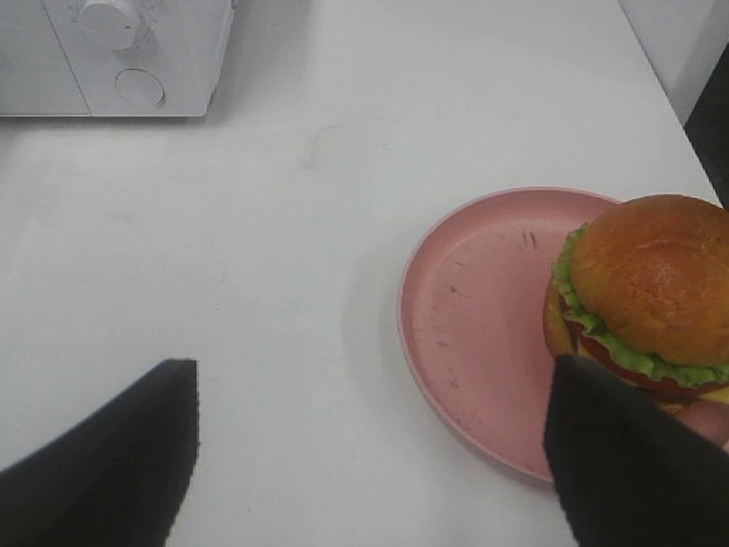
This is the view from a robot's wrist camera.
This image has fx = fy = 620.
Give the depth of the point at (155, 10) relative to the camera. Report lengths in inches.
Around 16.5 inches.
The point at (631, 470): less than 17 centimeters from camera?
Yep.
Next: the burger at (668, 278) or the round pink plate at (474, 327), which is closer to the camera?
The burger.
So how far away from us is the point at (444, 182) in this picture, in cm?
Around 47.8 centimeters.
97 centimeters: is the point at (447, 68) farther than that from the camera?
Nope.
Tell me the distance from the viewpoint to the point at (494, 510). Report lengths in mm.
Around 333 millimeters.
